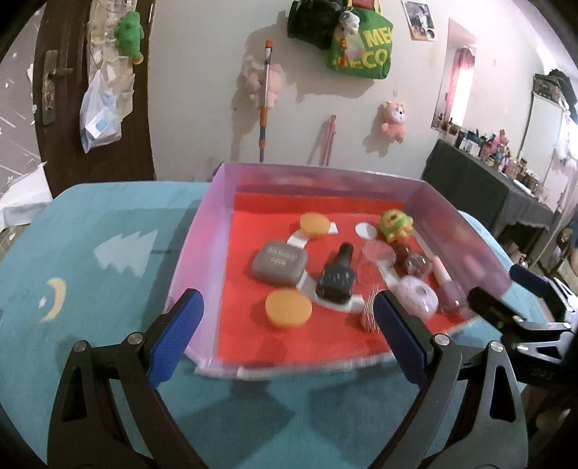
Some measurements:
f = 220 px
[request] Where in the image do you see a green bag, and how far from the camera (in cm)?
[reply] [361, 54], 74.6 cm
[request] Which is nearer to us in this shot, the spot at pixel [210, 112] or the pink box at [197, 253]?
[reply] The pink box at [197, 253]
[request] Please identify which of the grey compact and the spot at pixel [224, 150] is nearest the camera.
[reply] The grey compact
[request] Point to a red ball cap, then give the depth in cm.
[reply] No red ball cap visible
